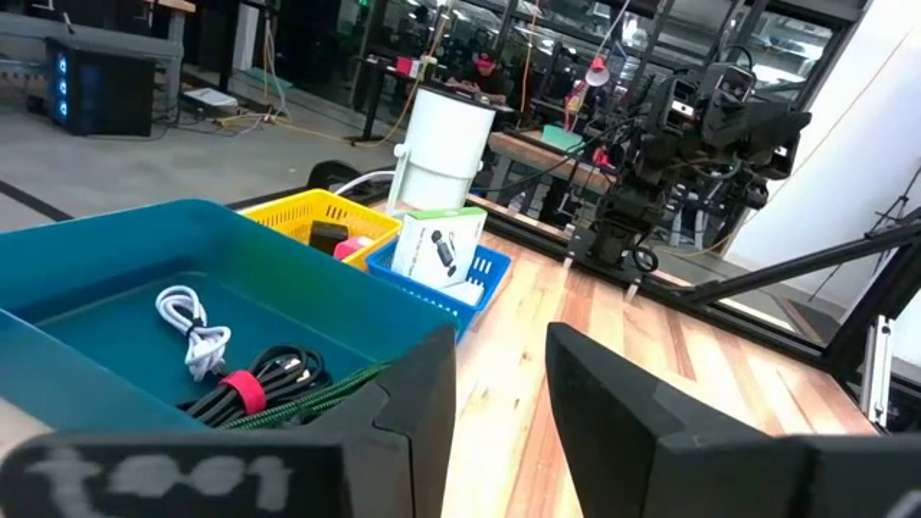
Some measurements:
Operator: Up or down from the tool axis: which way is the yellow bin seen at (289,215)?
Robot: Down.
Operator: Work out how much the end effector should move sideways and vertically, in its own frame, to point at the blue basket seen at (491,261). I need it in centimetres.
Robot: Right 2.0 cm / down 12.7 cm.
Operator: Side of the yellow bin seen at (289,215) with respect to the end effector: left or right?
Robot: Left.
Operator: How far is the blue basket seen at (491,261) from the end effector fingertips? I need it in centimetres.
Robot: 43.3 cm.
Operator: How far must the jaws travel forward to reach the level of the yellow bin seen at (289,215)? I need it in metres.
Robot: 0.386 m.
